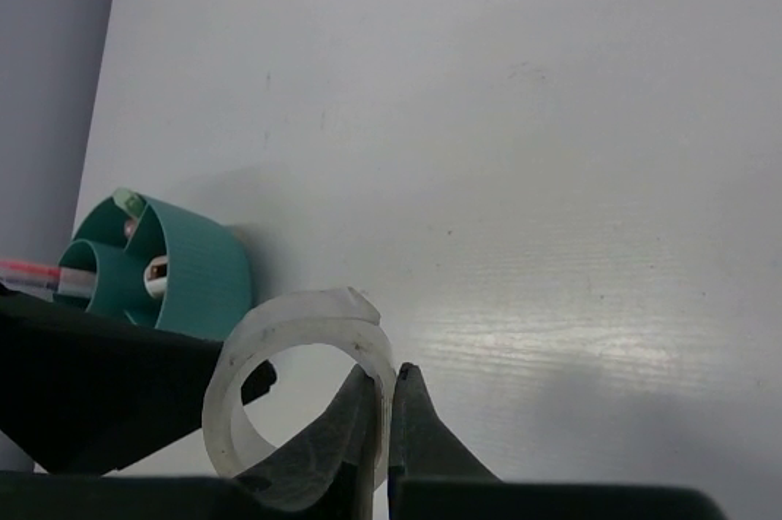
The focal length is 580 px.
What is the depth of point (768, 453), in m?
0.268
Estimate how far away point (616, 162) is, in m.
0.329
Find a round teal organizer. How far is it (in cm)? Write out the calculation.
Pixel: (208, 300)
Edges: (71, 242), (252, 289)
Size in pixels = √((252 − 71)² + (289 − 242)²) = 187 px
Physical size ≈ 13.2 cm
Distance = focal length × physical size ÷ size in pixels = 580 × 13.2 ÷ 187 = 40.9 cm
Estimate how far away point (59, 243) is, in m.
0.681
